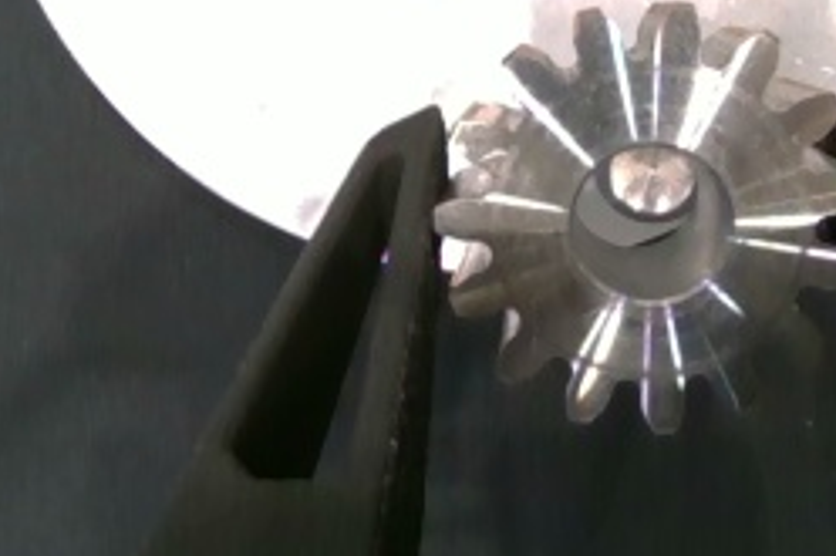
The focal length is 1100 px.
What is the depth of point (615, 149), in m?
0.100
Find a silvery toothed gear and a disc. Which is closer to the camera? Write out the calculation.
Silvery toothed gear: at (645, 190), depth ≈ 10.0 cm
Disc: at (257, 38), depth ≈ 16.2 cm
Comparison: 10.0 < 16.2
Closer to the camera: silvery toothed gear
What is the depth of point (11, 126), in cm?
17.6
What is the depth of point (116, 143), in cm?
17.5
